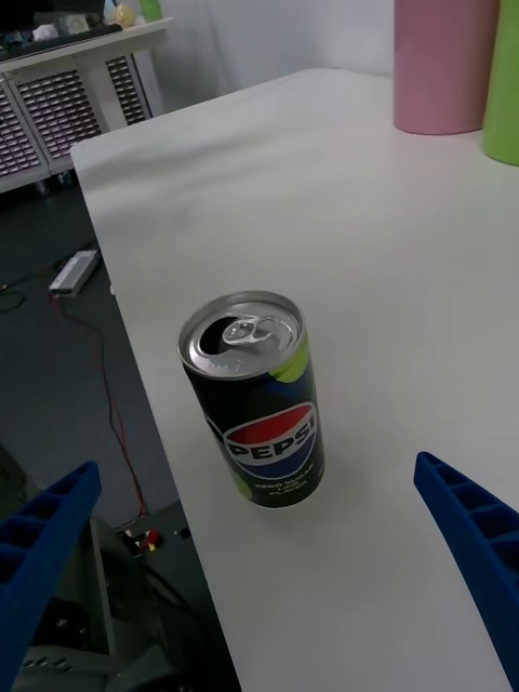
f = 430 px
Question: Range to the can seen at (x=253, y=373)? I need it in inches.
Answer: 6.1 in

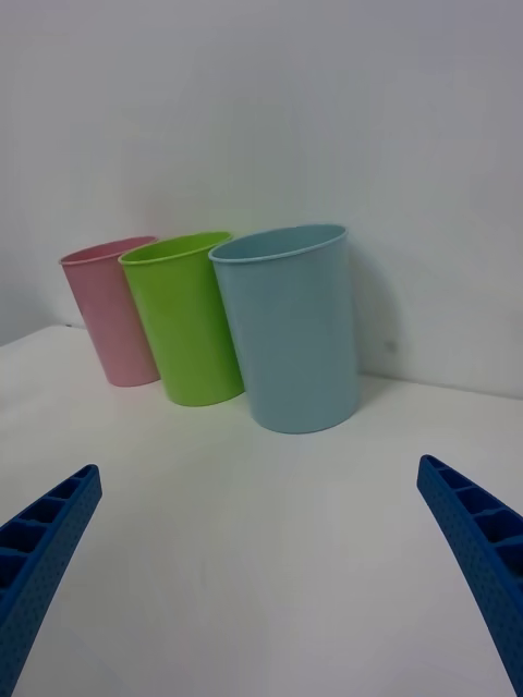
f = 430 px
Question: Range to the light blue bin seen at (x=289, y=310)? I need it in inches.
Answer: 17.9 in

